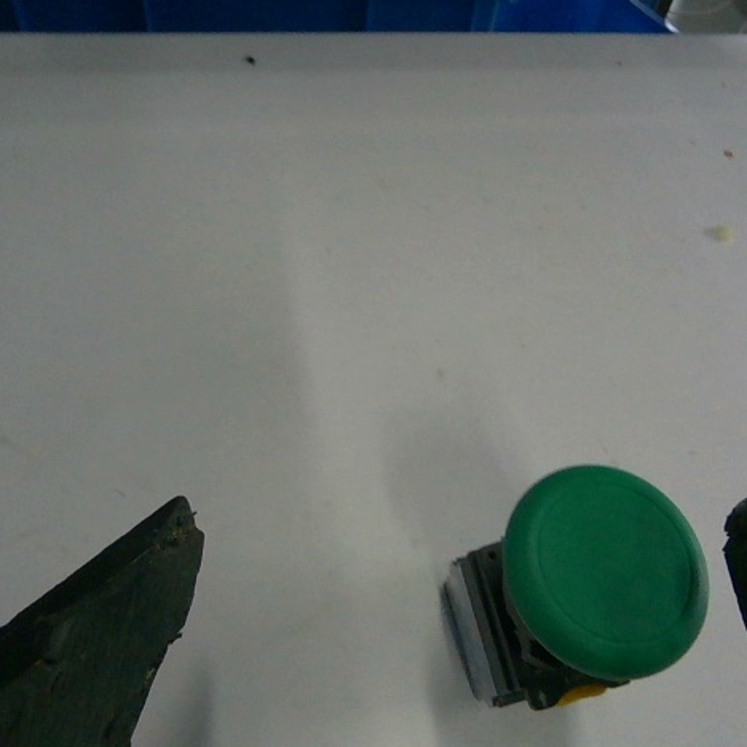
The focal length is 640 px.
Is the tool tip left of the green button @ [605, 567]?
yep
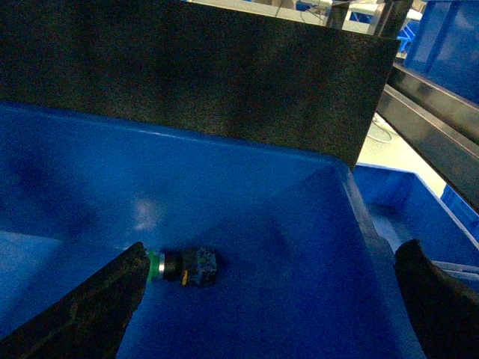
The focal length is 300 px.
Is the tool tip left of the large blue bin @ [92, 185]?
nope
